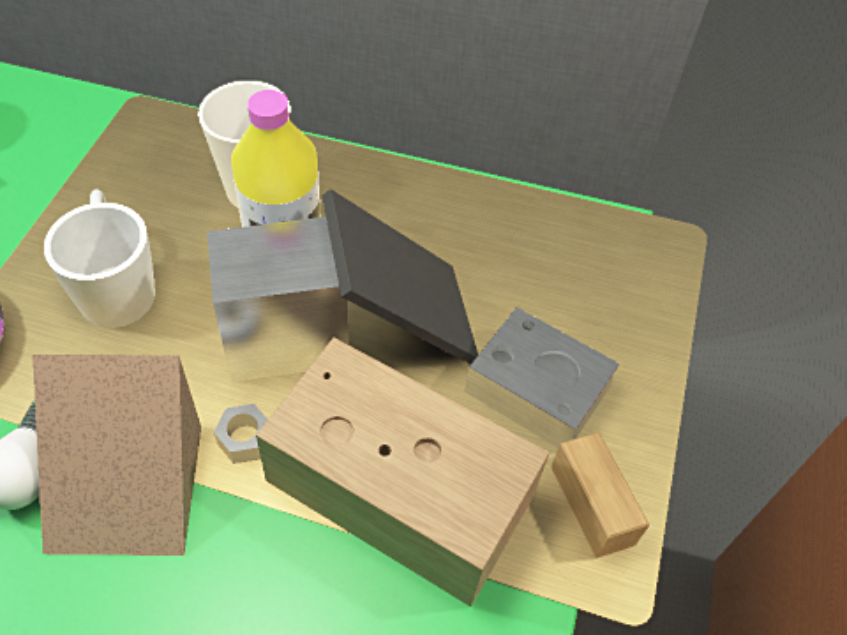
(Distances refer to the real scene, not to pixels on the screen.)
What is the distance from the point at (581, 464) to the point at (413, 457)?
~12.7 cm
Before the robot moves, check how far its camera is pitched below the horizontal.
~54 deg
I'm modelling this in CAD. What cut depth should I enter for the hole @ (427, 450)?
~0.8 cm
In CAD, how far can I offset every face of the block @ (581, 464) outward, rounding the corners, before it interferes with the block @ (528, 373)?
~0.8 cm
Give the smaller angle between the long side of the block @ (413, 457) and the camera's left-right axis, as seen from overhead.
~30 deg
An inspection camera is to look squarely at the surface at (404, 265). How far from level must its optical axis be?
~42 deg
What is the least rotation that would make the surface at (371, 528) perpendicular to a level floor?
~0 deg
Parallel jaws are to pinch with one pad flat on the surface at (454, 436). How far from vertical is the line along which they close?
~0 deg
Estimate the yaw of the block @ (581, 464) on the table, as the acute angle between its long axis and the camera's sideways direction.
~70 deg
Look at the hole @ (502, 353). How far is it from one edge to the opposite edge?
~1.8 cm
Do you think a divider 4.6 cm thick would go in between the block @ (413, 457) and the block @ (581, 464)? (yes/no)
no
